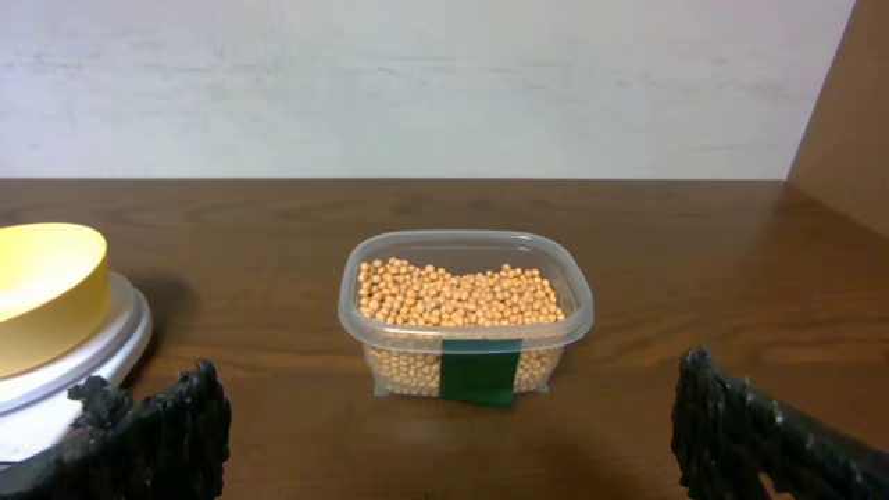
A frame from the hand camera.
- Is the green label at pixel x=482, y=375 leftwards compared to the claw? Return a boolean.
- False
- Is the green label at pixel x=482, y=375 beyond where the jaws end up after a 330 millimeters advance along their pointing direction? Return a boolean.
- False
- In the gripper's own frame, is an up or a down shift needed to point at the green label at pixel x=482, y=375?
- Down
